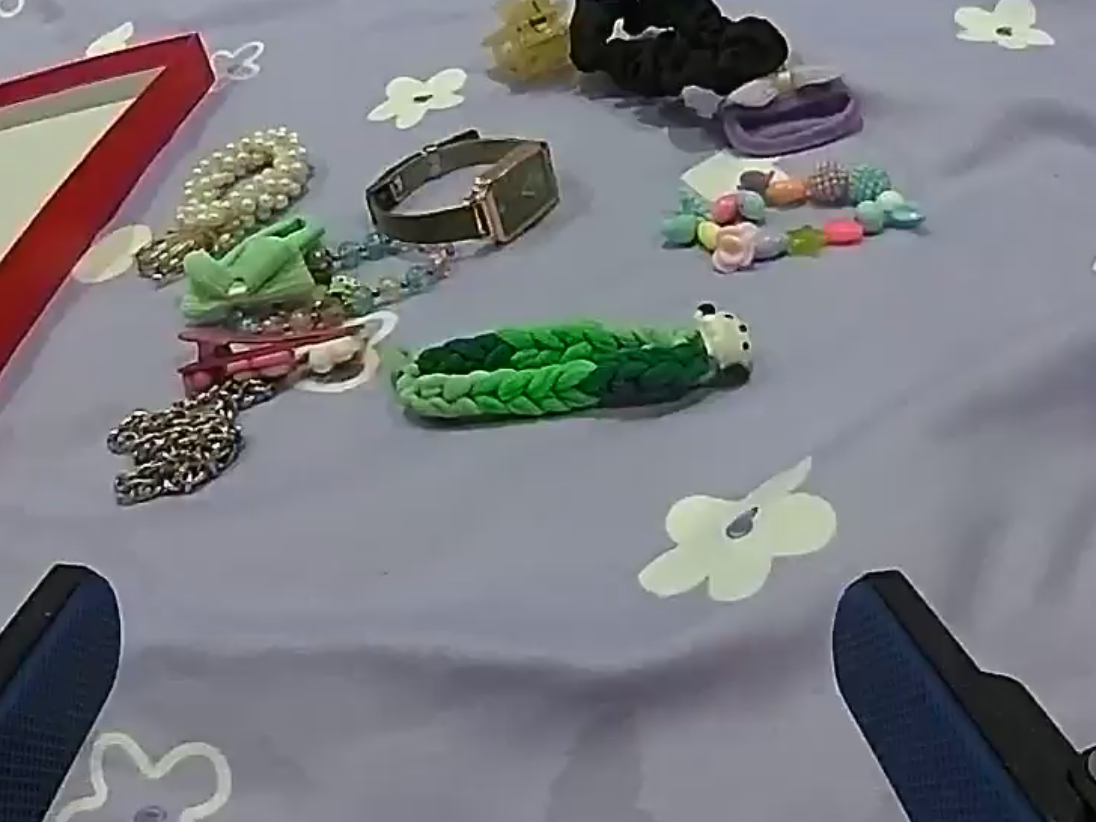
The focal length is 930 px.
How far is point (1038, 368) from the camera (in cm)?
18.3
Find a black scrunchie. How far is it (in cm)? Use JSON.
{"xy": [705, 45], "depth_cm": 32.9}
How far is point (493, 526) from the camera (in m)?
0.21
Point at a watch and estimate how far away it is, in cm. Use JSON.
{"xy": [512, 188], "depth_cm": 29.9}
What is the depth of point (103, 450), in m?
0.27
